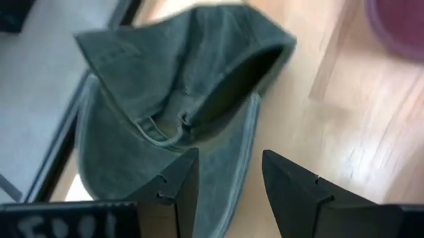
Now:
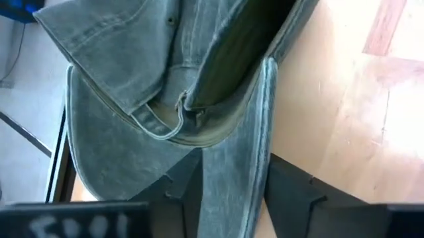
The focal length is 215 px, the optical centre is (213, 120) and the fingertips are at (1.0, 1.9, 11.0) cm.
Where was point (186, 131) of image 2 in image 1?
[182, 141]
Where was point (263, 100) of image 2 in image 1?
[251, 118]
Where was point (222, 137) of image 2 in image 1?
[214, 145]
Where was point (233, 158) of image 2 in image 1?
[223, 161]
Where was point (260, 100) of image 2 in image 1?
[249, 118]
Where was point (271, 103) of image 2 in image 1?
[257, 121]
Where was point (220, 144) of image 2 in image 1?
[211, 150]
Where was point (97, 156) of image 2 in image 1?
[100, 156]
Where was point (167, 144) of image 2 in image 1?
[163, 151]
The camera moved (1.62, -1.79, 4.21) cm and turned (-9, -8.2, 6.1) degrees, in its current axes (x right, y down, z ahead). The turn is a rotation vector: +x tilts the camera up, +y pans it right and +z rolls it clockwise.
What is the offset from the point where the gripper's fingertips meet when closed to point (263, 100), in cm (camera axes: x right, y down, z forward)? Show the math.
Match in image 1: (251, 118)
Lens distortion: small
With the camera's turn undone = (251, 118) rotated by (9, 8.2, -6.1) degrees = (282, 77)
Parallax in y = 77 - 100 = -23 px
Pixels from centre = 77 - 120 = -43 px
Depth = (focal length * move down - pixels from centre * move ahead) / parallax = (215 * (-1.79) - (-43) * 4.21) / (-23) = (-384.85 - (-181.03)) / (-23) = -203.82 / (-23) = 8.9 cm
Right of the camera = (x - centre x) * depth / focal length = (263 - 213) * 8.9 / 215 = 2.1 cm
Down from the camera = (y - centre y) * depth / focal length = (100 - 120) * 8.9 / 215 = -0.8 cm
From the fingertips = (right, down, depth) - fingertips = (2.1, -0.8, 8.9) - (1.0, 1.9, 11.0) = (1.1, -2.7, -2.1) cm
Between the fingers? no
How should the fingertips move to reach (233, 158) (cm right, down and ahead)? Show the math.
Match in image 1: (223, 161)
Lens distortion: small
With the camera's turn undone = (223, 161) rotated by (9, 8.2, -6.1) degrees = (256, 124)
Parallax in y = 124 - 158 = -34 px
Pixels from centre = 124 - 120 = 4 px
Depth = (focal length * move down - pixels from centre * move ahead) / parallax = (215 * (-1.79) - 4 * 4.21) / (-34) = (-384.85 - 16.84) / (-34) = -401.69 / (-34) = 11.8 cm
Right of the camera = (x - centre x) * depth / focal length = (233 - 213) * 11.8 / 215 = 1.1 cm
Down from the camera = (y - centre y) * depth / focal length = (158 - 120) * 11.8 / 215 = 2.1 cm
From the fingertips = (right, down, depth) - fingertips = (1.1, 2.1, 11.8) - (1.0, 1.9, 11.0) = (0.1, 0.2, 0.8) cm
Between the fingers? maybe
